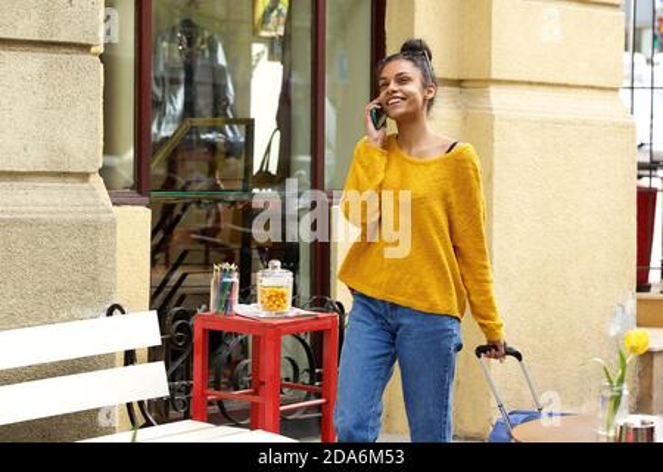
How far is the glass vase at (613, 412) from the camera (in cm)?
886.7
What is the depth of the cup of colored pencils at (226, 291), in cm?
1135.0
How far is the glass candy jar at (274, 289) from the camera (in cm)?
1133.6
